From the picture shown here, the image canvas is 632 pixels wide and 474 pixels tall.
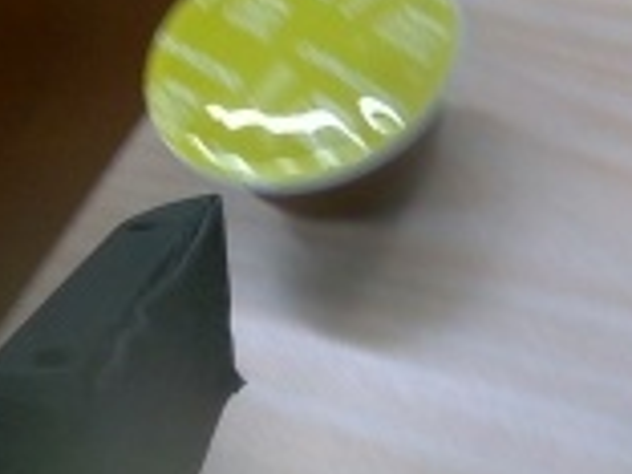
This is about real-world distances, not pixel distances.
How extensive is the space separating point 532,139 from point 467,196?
0.017 m

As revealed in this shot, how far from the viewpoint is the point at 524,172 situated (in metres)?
0.164

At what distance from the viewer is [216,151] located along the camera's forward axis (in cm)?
13.9

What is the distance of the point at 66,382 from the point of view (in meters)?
0.069

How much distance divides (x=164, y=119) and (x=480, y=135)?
62 mm

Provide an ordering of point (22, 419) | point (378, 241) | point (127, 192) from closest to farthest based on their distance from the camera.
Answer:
point (22, 419)
point (378, 241)
point (127, 192)

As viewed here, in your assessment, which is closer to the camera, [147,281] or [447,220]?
[147,281]

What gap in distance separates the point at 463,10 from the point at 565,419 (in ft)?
0.301

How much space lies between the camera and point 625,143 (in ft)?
0.527

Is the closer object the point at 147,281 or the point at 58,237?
the point at 147,281

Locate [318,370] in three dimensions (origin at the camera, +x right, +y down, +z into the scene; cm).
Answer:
(0.1, 2.3, 15.8)

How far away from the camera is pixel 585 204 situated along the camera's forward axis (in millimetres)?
157

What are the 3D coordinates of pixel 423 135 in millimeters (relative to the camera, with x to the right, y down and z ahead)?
(22, -20, 174)

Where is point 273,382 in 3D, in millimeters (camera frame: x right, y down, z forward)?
(-7, 26, 159)

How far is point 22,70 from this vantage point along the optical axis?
0.164 meters

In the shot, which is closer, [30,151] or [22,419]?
[22,419]

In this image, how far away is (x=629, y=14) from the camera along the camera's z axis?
174mm

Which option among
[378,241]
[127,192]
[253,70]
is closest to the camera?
[253,70]

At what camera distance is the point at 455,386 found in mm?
149

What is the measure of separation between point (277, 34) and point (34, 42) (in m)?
0.046

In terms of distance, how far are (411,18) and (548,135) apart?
0.137 feet

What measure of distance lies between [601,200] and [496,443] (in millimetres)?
49

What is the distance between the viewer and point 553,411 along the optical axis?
142 millimetres
